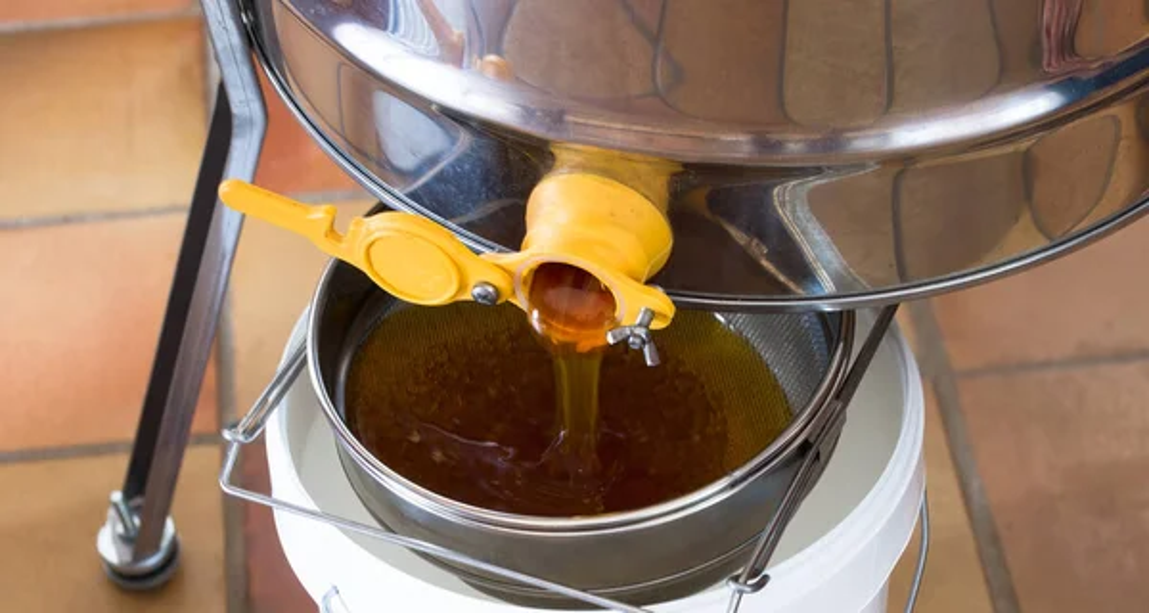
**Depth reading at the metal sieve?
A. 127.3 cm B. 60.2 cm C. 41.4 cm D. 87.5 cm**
D.

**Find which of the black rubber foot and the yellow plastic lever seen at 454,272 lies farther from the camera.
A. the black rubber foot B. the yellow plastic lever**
A.

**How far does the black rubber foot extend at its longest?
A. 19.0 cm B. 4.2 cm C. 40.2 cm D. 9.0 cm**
B.

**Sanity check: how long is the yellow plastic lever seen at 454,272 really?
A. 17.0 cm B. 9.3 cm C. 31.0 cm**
A.

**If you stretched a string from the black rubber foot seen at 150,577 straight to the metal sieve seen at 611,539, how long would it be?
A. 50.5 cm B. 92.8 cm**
A.

